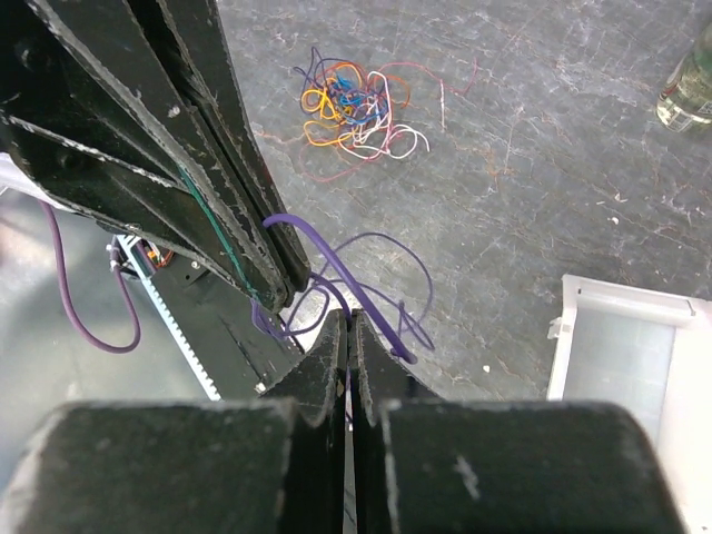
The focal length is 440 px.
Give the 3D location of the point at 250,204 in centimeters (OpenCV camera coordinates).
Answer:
(-2.5, -1.6, 10.6)

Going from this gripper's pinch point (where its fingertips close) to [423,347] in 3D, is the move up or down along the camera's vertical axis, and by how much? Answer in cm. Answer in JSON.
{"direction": "down", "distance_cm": 6.9}

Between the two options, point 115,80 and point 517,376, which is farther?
point 517,376

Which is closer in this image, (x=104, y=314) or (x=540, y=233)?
(x=540, y=233)

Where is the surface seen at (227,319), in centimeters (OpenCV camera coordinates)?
(-15.8, 6.5, 54.1)

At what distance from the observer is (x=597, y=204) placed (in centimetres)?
45.4

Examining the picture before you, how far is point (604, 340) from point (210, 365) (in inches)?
17.34

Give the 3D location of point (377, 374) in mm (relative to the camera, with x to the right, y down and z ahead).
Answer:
(5, 23, 92)

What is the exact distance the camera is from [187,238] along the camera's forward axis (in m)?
0.12

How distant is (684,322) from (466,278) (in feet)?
0.65

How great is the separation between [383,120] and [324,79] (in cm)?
10.6

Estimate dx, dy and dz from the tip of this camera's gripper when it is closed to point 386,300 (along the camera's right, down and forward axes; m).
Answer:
(0.039, 0.019, 0.345)

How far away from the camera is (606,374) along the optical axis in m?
0.42

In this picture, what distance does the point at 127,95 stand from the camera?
8.7 centimetres

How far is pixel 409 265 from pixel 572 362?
0.19m

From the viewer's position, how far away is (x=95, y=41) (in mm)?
82

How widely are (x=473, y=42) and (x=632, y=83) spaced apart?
0.18 m

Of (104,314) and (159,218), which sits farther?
(104,314)

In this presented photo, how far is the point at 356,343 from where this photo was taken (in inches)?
4.60

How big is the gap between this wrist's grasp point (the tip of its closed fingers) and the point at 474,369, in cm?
34.5

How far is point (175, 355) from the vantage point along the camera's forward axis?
0.55 m

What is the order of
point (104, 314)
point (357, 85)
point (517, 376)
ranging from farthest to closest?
point (104, 314), point (357, 85), point (517, 376)

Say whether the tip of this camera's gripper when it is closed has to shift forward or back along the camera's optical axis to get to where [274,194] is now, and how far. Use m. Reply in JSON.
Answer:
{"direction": "back", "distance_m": 0.038}

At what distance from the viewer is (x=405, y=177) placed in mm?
516

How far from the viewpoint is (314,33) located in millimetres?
588

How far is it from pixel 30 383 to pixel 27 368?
0.87 inches

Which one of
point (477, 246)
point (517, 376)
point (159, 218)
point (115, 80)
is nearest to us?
point (115, 80)
